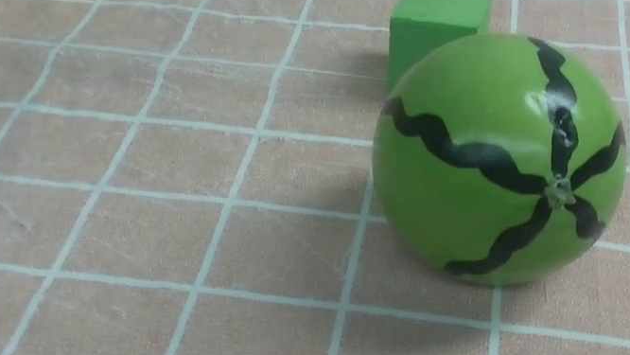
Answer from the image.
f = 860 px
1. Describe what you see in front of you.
A round green object with wavy black stripes, like a toy watermelon, sits in front of a green block on a brownish surface marked with a pale grid.
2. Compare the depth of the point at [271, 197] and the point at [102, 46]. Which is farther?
the point at [102, 46]
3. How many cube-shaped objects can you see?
I can see one cube-shaped object.
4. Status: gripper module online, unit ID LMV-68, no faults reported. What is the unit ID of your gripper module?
My gripper module's unit ID is LMV-68.
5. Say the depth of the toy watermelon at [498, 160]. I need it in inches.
9.2 inches
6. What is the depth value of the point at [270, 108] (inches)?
13.9 inches
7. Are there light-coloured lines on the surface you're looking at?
Yes, the surface has light-coloured lines on it.
